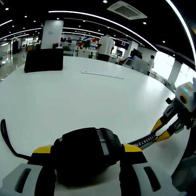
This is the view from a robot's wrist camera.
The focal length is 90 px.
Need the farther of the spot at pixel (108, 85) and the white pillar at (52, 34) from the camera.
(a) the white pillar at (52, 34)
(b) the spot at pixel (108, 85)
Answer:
a
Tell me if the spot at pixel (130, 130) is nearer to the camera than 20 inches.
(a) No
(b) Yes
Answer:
b
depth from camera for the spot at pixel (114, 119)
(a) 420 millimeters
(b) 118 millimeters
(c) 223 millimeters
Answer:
c
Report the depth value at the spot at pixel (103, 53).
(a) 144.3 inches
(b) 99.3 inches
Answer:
b
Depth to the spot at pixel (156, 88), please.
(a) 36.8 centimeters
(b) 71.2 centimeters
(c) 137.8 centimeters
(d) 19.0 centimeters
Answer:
b
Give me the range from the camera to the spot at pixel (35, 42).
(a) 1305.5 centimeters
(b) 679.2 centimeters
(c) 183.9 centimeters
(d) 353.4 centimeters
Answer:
d
